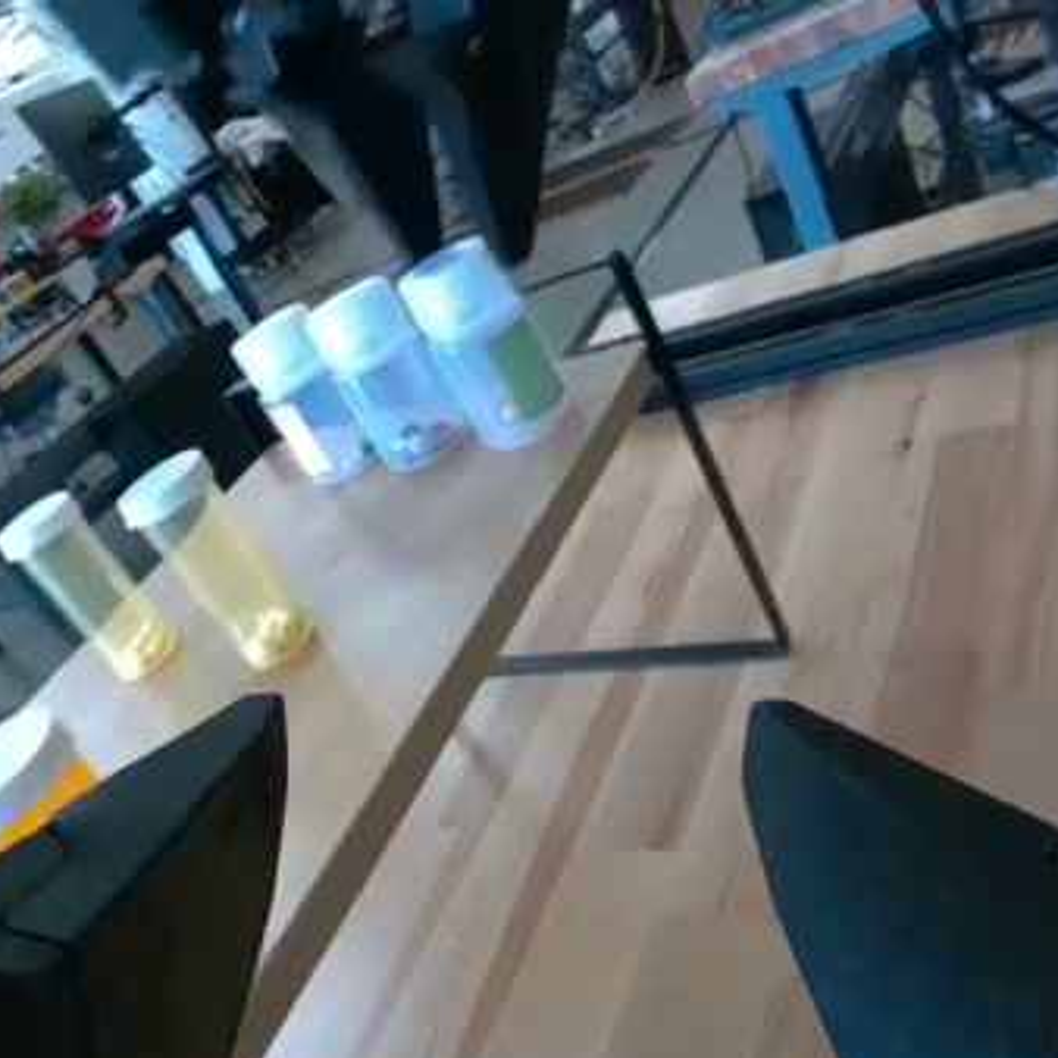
the yellow bottle at (176,511) - width (mm) = 22
the yellow bottle at (176,511) real-world length (mm) = 66
the yellow bottle at (176,511) depth estimate (mm) = 274
